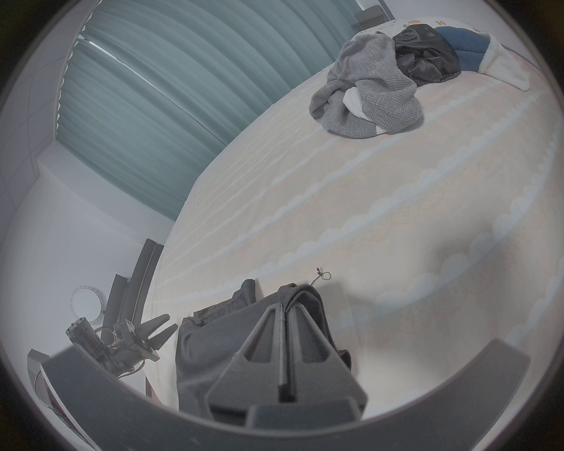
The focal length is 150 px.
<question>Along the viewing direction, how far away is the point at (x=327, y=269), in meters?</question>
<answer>approximately 0.134 m</answer>
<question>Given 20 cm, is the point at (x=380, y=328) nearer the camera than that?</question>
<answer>yes</answer>
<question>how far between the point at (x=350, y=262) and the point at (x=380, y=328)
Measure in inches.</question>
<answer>approximately 2.3 in</answer>
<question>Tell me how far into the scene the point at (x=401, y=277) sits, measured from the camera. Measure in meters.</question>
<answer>approximately 0.091 m</answer>
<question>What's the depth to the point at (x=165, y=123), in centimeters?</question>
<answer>approximately 105.3 cm</answer>
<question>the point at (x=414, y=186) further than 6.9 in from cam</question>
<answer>no</answer>
